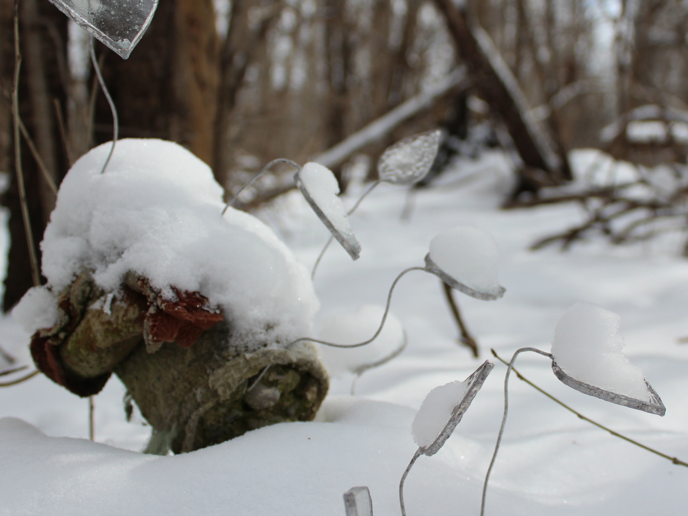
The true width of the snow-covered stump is 205 mm.
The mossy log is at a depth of 456 mm.
